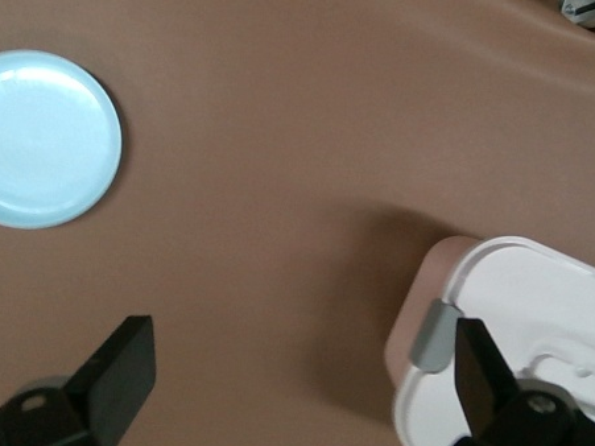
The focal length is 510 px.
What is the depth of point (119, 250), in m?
0.569
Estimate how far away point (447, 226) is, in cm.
63.5
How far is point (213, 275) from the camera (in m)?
0.588
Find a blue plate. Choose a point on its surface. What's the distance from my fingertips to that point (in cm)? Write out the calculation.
Where the fingertips would meet: pixel (304, 346), depth ≈ 16.4 cm
Blue plate: pixel (25, 131), depth ≈ 54.4 cm
Forward = object depth − fingertip depth = 54.4 − 16.4 = 38.0 cm
Right of the fingertips ≈ -32.3 cm
Down from the fingertips ≈ -8.6 cm
Total distance = √(forward² + right² + down²) = √(38.0² + (-32.3)² + (-8.6)²) = 50.6 cm
